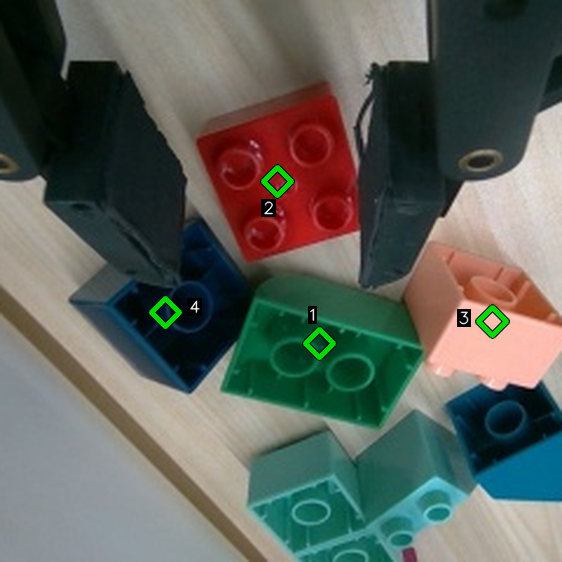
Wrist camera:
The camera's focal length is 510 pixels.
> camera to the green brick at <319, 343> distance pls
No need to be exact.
137 millimetres.
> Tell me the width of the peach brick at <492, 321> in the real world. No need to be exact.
43 millimetres.
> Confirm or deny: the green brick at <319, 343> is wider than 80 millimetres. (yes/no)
No.
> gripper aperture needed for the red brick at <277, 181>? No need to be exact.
30 millimetres.
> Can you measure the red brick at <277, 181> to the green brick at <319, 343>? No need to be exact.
45 millimetres.
